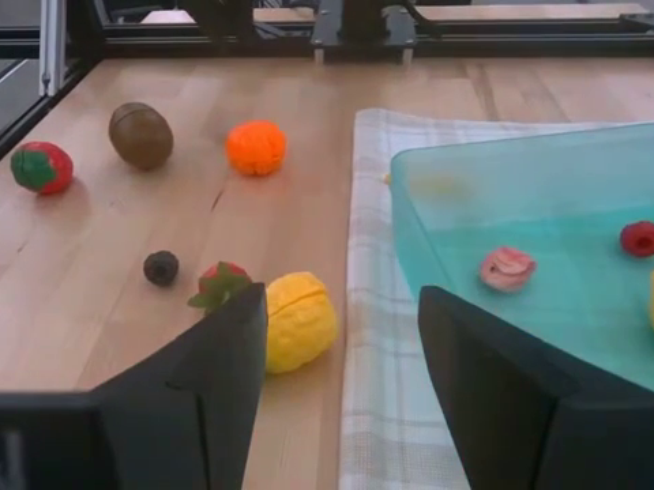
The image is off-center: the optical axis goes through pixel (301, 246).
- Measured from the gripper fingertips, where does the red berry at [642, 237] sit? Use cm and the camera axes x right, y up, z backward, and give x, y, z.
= 21.5, 2.0, -17.7
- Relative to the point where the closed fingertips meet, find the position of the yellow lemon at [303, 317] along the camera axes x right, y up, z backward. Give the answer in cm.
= -0.9, -2.2, -12.3
